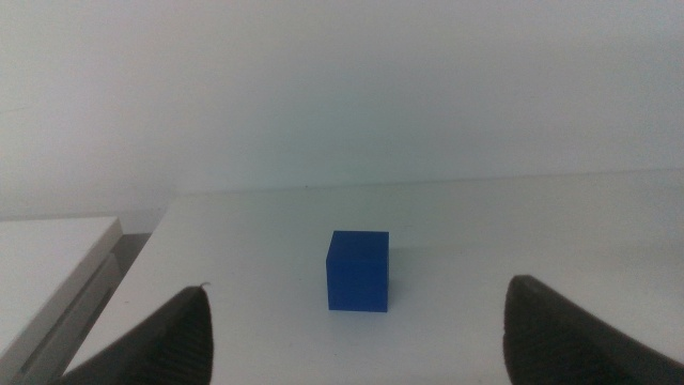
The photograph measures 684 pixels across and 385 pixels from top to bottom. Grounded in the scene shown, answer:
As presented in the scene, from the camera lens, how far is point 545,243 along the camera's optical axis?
0.495 meters

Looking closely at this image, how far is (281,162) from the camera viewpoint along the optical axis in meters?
0.624

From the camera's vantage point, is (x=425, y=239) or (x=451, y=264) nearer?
(x=451, y=264)

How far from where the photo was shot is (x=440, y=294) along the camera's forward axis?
429 mm

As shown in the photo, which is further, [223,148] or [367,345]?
[223,148]

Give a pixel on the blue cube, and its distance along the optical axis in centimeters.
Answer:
[357,272], 39.6 centimeters

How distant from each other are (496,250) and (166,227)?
368mm

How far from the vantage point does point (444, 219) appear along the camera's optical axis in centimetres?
54.8

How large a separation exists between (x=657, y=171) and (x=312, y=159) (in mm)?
451

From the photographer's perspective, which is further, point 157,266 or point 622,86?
point 622,86

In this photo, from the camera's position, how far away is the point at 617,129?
612 mm

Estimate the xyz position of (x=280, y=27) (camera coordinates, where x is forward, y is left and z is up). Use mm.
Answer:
(551, 69, 188)

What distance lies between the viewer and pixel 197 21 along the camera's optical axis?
547mm

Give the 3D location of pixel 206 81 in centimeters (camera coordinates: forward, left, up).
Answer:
(57.7, 16.0, 13.2)

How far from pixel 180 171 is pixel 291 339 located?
32.8 cm

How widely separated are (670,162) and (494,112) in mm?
249

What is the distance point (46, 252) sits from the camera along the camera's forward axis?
519 mm

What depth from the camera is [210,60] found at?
0.566 m
